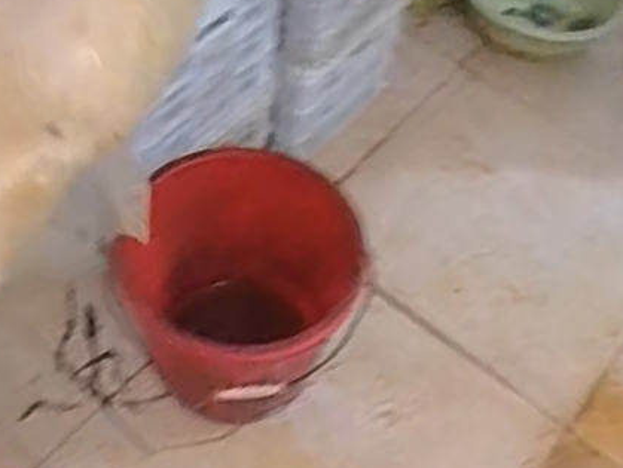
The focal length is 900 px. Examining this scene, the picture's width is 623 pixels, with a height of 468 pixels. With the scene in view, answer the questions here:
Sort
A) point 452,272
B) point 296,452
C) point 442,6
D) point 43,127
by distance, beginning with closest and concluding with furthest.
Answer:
point 43,127
point 296,452
point 452,272
point 442,6

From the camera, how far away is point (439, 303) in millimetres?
1706

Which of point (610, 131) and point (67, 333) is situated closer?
point (67, 333)

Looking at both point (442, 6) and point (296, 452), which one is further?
point (442, 6)

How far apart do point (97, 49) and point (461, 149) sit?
164.8cm

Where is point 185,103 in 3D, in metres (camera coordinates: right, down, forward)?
(-0.192, -0.199, 1.355)

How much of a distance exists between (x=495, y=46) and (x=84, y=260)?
1141 mm

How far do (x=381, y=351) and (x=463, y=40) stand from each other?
34.75 inches

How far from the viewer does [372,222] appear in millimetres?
1781

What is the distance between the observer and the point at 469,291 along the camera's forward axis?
1.734 m

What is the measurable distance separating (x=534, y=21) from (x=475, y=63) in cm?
18.8

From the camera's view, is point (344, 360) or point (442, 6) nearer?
point (344, 360)

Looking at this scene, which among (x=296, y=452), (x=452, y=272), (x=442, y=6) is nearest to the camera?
(x=296, y=452)

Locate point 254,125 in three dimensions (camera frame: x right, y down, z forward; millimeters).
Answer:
(-102, -196, 1618)

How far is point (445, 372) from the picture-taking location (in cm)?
162.5

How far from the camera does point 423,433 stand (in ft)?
5.062

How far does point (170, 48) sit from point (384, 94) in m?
1.652

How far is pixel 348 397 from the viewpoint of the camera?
1.565 metres

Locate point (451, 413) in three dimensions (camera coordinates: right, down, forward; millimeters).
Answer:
(241, 309, 1573)

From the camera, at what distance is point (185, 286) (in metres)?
1.603

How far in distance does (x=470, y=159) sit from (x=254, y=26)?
0.704 metres

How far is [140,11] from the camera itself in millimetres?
356

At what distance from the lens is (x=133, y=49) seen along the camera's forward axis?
0.364m
